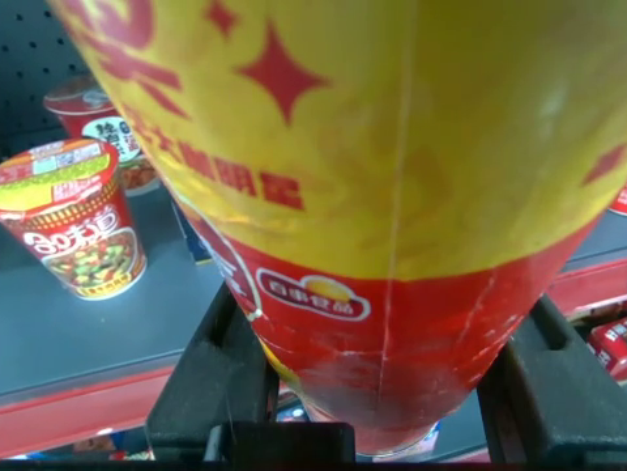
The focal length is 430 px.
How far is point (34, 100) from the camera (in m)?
0.434
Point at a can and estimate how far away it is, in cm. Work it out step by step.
Position in the image: (50, 194)
Edges: (36, 256), (116, 166)
Apparent span = sqrt((116 - 36)^2 + (256 - 166)^2) = 120 px
Actual span ≈ 8.6 cm
Distance = focal length * actual span / apparent span = 430 * 8.6 / 120 = 30.8 cm
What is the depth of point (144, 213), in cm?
42.5
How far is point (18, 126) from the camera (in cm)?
44.6
